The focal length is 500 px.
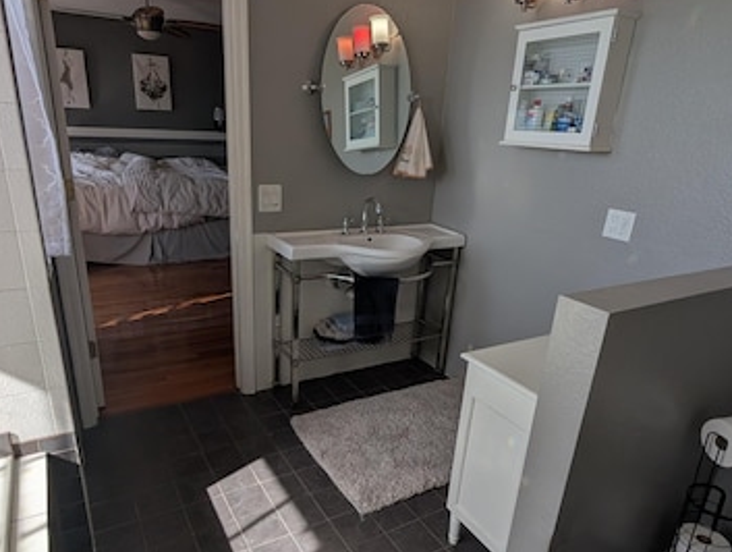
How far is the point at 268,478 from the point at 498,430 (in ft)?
3.31

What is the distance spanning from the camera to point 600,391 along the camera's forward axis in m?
1.21

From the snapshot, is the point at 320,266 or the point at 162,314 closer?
the point at 320,266

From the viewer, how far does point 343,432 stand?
2.33m

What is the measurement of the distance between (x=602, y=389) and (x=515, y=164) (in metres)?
1.50

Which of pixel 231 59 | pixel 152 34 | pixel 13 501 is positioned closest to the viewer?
pixel 13 501

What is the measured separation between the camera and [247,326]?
8.34ft

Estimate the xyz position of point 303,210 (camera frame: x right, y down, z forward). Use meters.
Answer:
(-0.33, -0.32, 2.59)

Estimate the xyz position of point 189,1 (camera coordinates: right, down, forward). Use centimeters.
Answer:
(-172, -261, 491)

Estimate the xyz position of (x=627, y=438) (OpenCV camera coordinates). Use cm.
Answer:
(70, 45, 137)

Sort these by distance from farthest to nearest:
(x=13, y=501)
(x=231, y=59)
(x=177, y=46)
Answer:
(x=177, y=46) > (x=231, y=59) > (x=13, y=501)

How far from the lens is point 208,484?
1962 millimetres

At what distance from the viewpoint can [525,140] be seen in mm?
2320

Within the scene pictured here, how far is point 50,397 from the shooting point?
4.80 ft

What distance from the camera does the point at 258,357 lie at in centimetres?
261

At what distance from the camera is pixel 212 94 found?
6261mm

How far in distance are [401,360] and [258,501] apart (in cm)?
146

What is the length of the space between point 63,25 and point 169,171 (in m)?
2.17

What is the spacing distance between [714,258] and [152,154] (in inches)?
227

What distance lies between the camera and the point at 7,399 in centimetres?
141

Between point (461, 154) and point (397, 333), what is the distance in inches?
42.9

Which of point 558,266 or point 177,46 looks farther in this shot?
point 177,46

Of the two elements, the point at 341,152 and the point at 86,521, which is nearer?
the point at 86,521
